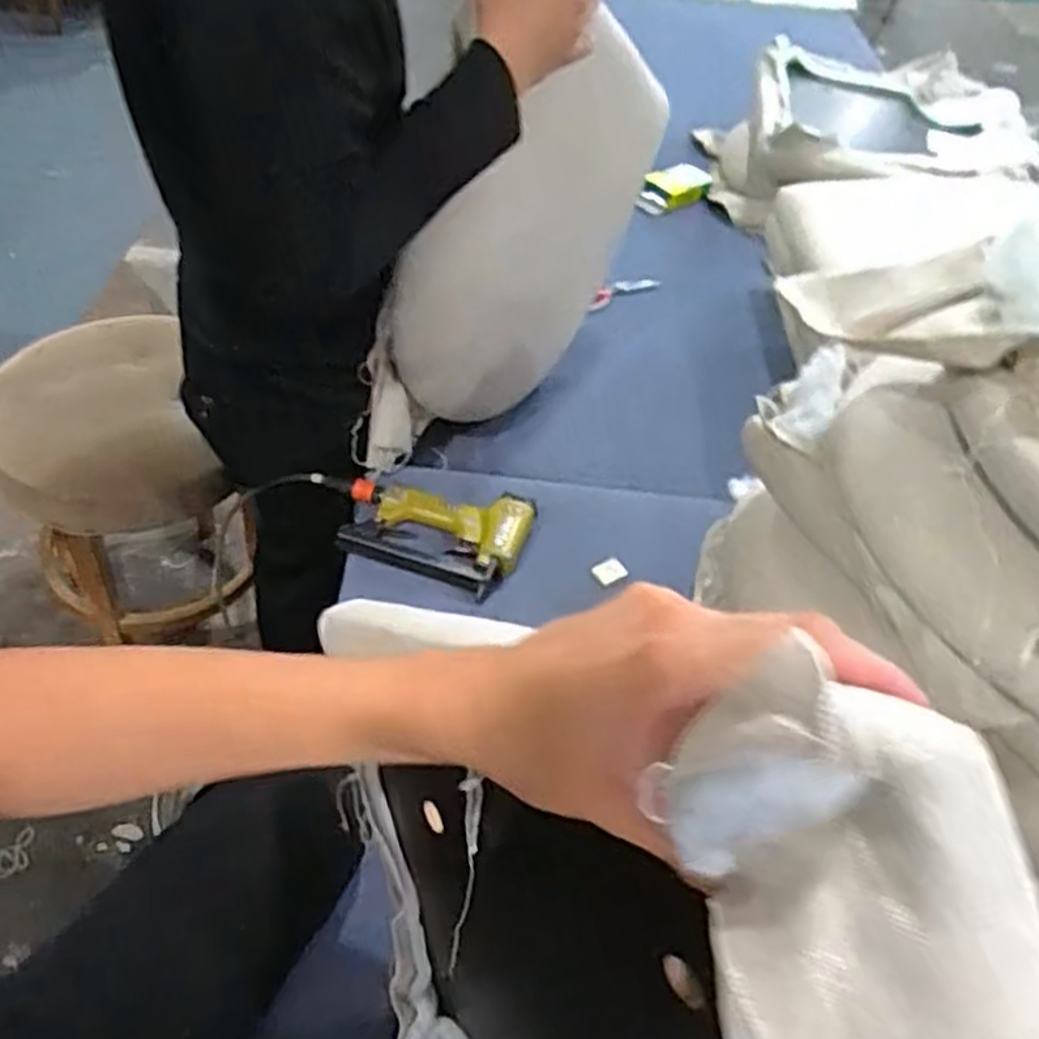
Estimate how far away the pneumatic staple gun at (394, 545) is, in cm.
96.7
